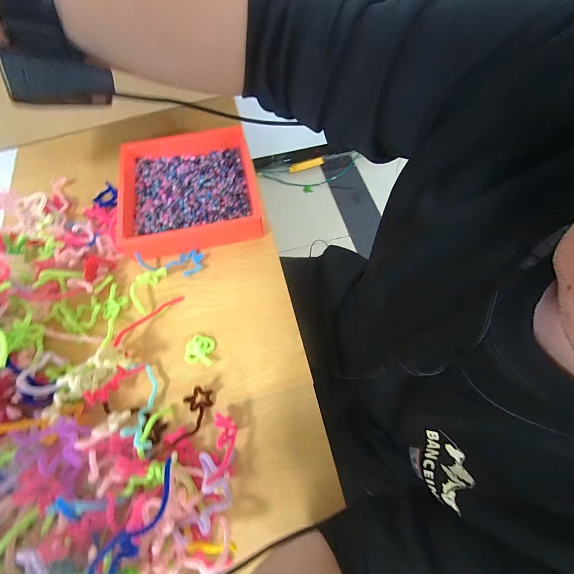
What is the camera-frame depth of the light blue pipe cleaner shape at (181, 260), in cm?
45.3
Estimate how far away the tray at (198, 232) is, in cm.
49.6
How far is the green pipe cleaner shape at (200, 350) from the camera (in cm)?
41.0
